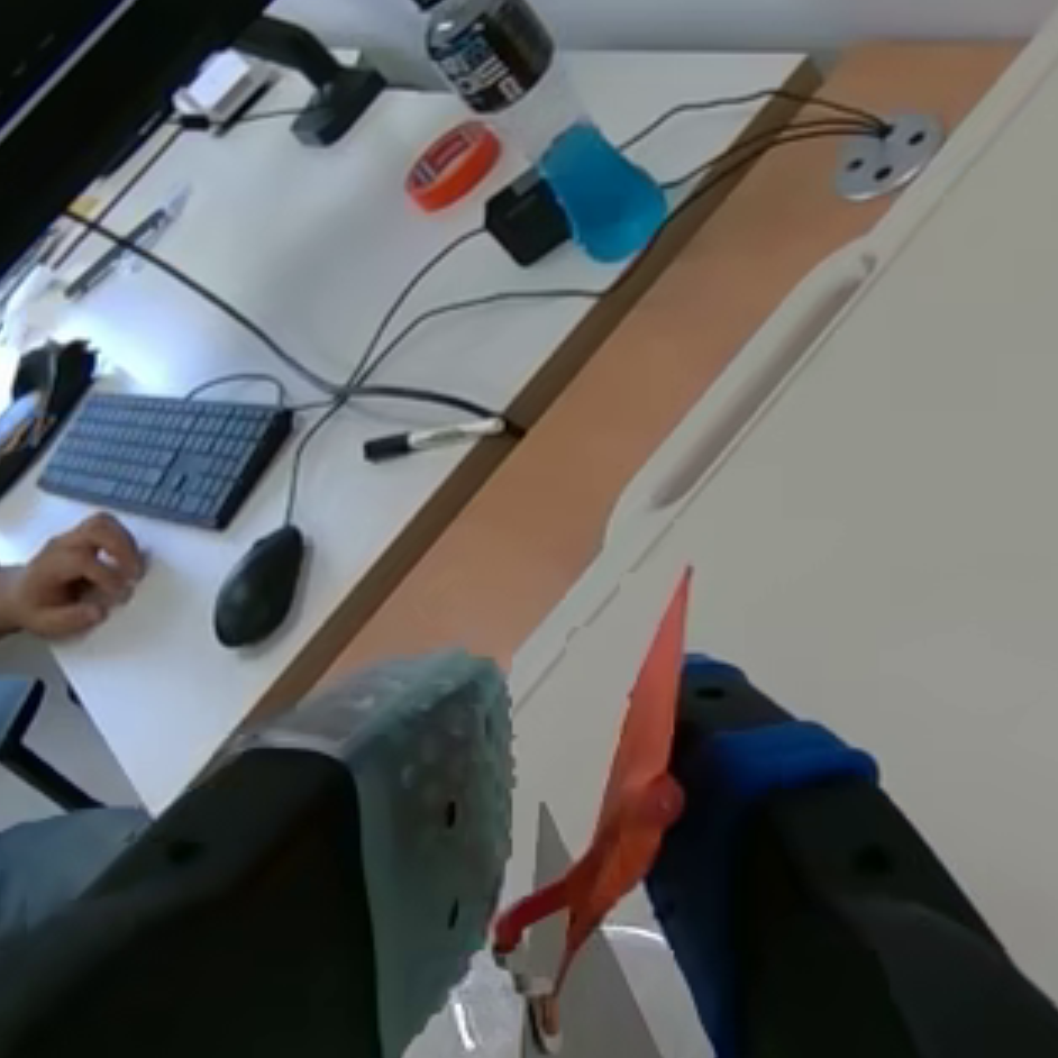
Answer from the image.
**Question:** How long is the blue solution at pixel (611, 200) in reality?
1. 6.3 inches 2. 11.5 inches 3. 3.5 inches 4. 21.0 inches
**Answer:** 3. 3.5 inches

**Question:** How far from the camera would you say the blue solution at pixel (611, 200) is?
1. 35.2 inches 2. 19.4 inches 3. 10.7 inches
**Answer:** 1. 35.2 inches

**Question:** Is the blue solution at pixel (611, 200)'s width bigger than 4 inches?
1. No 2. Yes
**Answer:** 1. No

